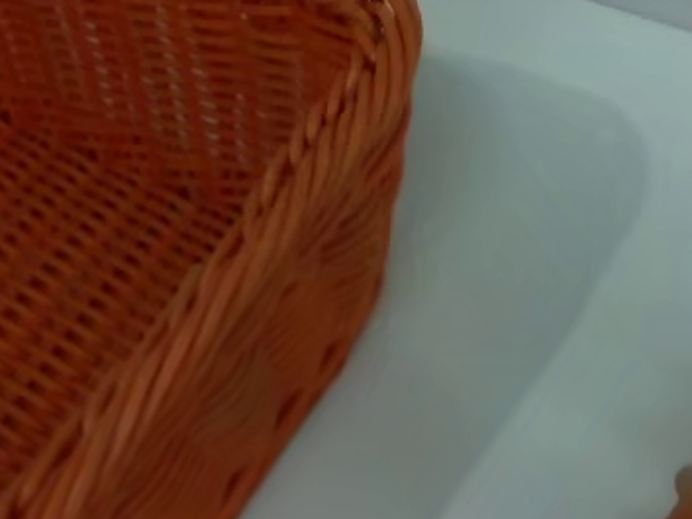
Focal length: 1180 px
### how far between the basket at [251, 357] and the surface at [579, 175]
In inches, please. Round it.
approximately 5 inches

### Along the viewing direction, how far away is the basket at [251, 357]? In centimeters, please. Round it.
approximately 25 centimeters

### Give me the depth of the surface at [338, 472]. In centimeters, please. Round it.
approximately 30 centimeters

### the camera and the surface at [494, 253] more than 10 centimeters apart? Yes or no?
yes

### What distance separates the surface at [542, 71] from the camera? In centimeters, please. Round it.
approximately 34 centimeters

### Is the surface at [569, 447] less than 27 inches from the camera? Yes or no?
yes

